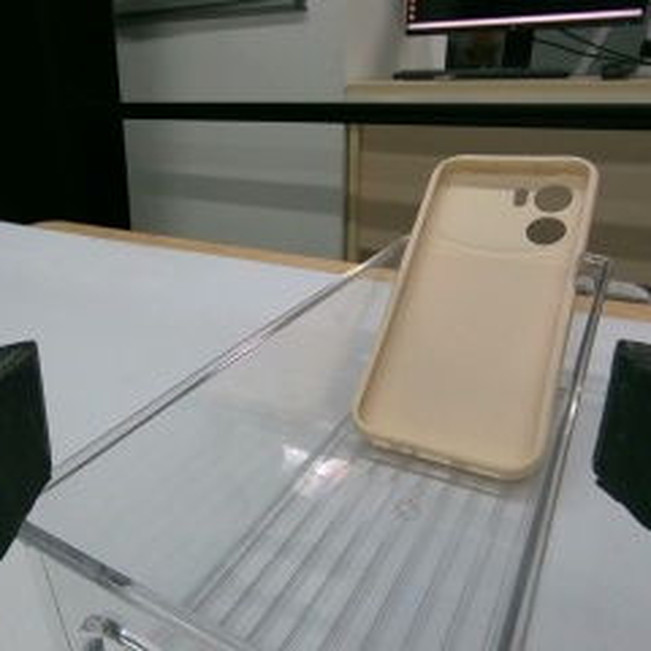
<question>How wide does the hand have to open to take the phone case?</question>
<answer>around 7.9 centimetres</answer>
